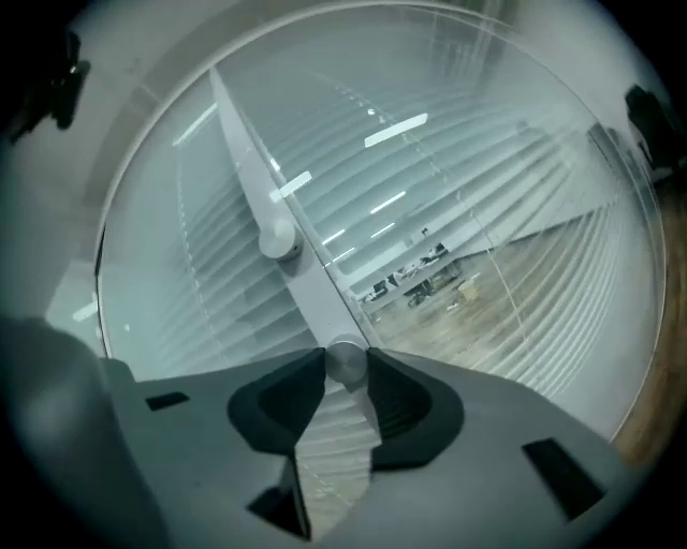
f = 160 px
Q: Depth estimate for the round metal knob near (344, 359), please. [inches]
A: Approx. 4.1 in
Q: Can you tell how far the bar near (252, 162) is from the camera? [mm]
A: Approx. 125 mm
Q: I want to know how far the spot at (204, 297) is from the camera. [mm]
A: Approx. 174 mm
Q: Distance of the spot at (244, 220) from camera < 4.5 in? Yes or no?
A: No
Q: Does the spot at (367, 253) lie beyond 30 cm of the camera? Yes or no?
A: No
